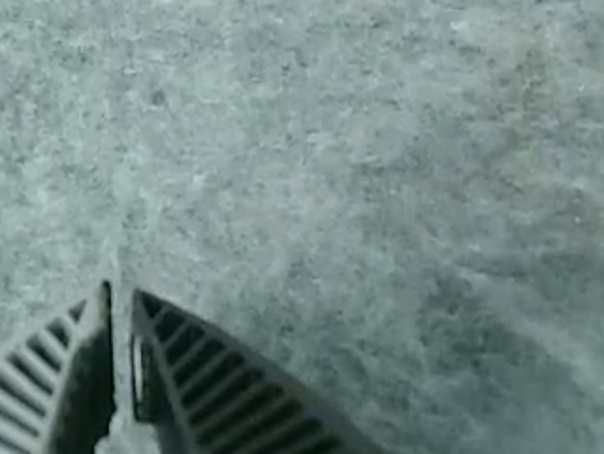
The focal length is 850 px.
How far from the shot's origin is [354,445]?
9.3cm

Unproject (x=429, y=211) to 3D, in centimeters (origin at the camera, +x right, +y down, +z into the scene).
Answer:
(2.7, -0.3, 18.7)

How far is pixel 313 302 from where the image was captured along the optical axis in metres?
0.178

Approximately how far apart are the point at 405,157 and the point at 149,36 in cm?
6.7

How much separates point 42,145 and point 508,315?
0.107m

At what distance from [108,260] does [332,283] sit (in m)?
0.047

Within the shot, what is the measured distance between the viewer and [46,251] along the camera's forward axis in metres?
0.177

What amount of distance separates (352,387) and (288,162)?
5.1 cm

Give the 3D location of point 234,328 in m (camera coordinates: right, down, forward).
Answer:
(-0.014, 0.021, 0.174)

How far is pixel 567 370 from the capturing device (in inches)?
6.95

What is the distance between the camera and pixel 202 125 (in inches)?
7.51

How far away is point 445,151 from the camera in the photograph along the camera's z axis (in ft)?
0.633

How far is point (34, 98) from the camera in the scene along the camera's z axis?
0.191 m

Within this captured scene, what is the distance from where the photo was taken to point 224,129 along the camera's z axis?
0.627 feet

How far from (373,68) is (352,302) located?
5.7 centimetres

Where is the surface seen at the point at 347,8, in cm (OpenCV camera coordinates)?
(1.1, -5.3, 20.6)

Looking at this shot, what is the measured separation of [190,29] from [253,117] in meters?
0.029

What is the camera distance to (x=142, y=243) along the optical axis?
180mm
